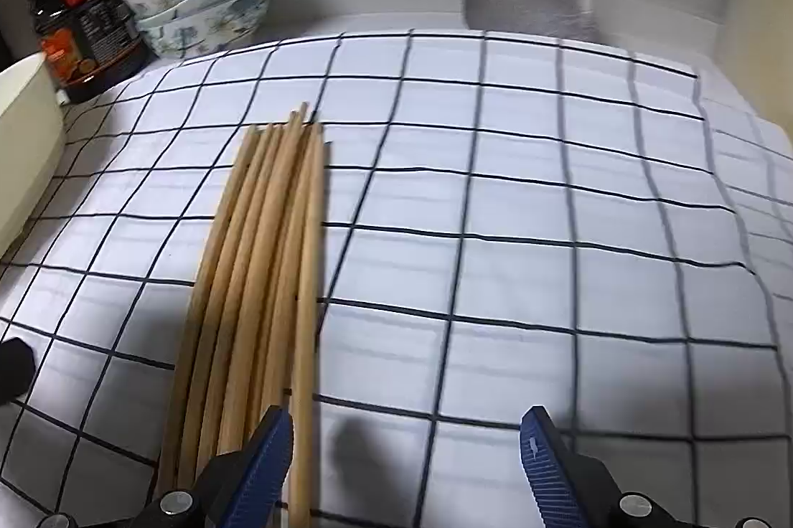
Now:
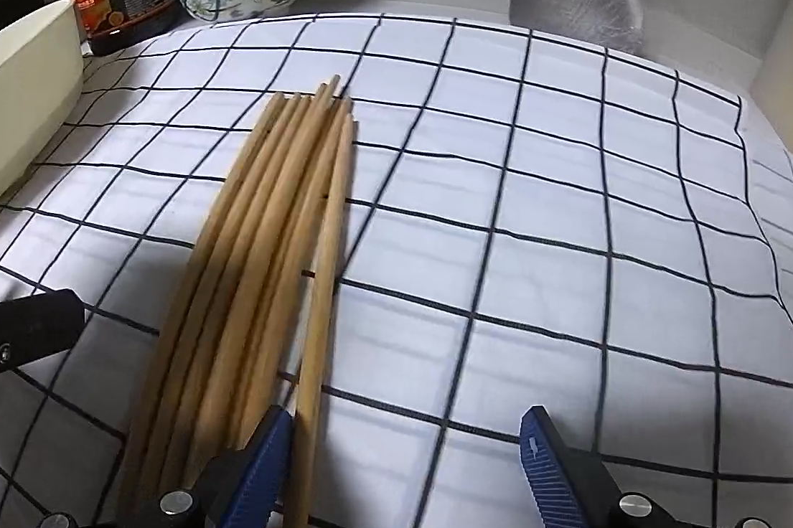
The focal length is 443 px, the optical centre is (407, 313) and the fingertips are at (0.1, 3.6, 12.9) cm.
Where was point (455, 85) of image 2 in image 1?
[417, 96]
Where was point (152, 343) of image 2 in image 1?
[170, 377]
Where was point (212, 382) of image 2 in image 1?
[227, 404]
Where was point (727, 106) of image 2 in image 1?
[684, 79]
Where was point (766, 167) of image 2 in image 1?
[728, 134]
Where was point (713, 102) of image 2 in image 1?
[670, 78]
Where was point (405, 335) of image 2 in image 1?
[391, 342]
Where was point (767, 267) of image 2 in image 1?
[733, 234]
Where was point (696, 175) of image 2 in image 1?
[658, 152]
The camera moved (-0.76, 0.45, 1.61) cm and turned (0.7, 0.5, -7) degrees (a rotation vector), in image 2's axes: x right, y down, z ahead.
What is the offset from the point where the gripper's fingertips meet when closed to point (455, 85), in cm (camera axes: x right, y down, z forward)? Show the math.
Same point in image 1: (417, 96)
Lens distortion: too large to triangulate
Depth ~ 21.9 cm
Right of the camera ~ 2.6 cm
Down from the camera ~ -12.6 cm
Offset = (right, down, depth) - fingertips = (2.6, -12.6, 21.9) - (0.1, 3.6, 12.9) = (2.5, -16.2, 9.0) cm
Between the fingers? no
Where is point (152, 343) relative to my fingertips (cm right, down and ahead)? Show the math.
Same point in image 1: (170, 377)
Lens distortion: large, but it has little effect on this depth
With the camera's turn undone = (170, 377) rotated by (-0.7, -0.5, 7) degrees = (158, 353)
Shift in y = 353 - 343 = 10 px
Pixels from centre = 353 - 313 = 40 px
Depth = (focal length * move down - pixels from centre * move ahead) / shift = (443 * 0.45 - 40 * 1.61) / 10 = (199.35 - 64.4) / 10 = 134.95 / 10 = 13.5 cm
Right of the camera ~ -8.8 cm
Down from the camera ~ 1.0 cm
Offset = (right, down, depth) - fingertips = (-8.8, 1.0, 13.5) - (0.1, 3.6, 12.9) = (-8.9, -2.6, 0.6) cm
Between the fingers? no
